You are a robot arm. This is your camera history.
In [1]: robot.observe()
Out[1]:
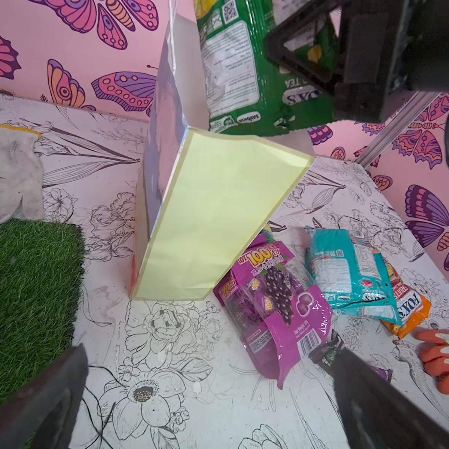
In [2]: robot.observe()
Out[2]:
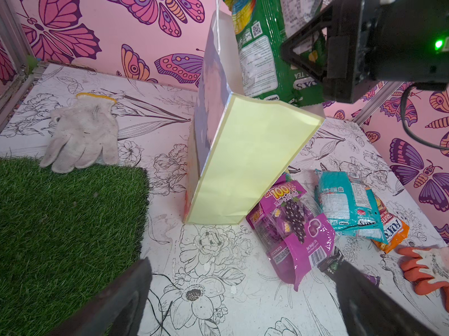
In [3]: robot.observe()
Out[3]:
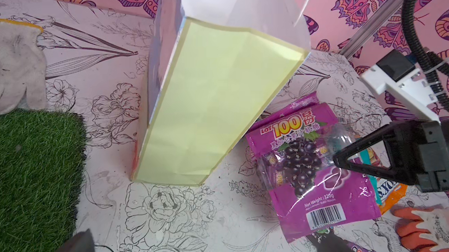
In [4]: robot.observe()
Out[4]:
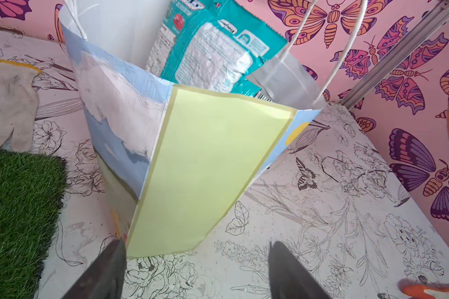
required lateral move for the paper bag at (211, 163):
Right
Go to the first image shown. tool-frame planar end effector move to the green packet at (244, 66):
Right by 0.033 metres / up by 0.100 metres
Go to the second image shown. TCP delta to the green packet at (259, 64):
Right by 0.026 metres / up by 0.086 metres / forward by 0.198 metres
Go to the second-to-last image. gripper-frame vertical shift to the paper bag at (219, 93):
Up by 0.010 metres
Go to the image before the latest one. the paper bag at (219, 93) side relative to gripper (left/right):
Right
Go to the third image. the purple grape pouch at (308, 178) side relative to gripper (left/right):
Right
